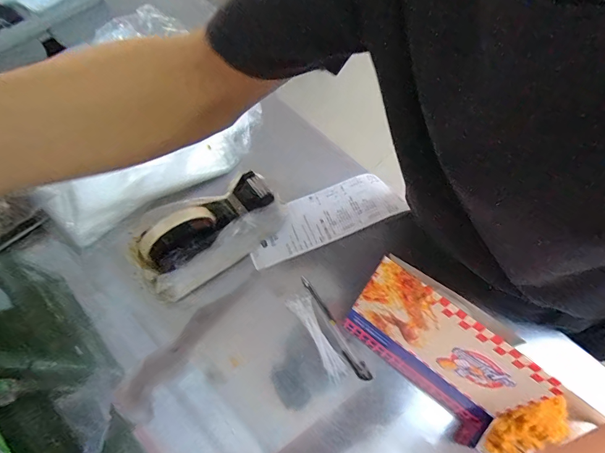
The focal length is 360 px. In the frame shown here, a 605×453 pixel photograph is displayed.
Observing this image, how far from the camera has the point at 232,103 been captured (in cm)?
30.1

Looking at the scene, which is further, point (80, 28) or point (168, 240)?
point (80, 28)

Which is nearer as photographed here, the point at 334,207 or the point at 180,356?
the point at 334,207

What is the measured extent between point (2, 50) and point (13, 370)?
1.423 ft

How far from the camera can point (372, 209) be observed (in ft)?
1.631

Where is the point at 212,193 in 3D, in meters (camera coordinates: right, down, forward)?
(-0.129, -0.049, 0.526)

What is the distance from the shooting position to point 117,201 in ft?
1.566

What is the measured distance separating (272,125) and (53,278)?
22.40 inches

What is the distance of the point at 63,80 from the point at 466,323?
1.140 feet

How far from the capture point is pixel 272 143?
53.9 centimetres

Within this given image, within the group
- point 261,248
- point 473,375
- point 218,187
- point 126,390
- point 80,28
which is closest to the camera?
point 473,375

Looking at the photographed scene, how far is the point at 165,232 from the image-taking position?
1.236ft

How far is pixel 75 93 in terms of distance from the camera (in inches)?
9.50

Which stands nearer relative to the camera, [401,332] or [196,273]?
[401,332]

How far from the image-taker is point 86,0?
554 mm

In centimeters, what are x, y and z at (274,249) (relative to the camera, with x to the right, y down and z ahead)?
(-3.7, 3.0, 47.8)

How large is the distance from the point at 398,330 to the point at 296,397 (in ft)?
1.801

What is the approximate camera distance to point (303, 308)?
1.452ft

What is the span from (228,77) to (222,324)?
1.870 feet

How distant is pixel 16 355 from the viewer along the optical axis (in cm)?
48.3

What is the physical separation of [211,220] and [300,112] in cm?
23.5

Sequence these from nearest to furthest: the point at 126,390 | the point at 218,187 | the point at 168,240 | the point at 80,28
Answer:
the point at 168,240, the point at 218,187, the point at 80,28, the point at 126,390

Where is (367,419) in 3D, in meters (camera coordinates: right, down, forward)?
(0.120, 0.352, 0.651)
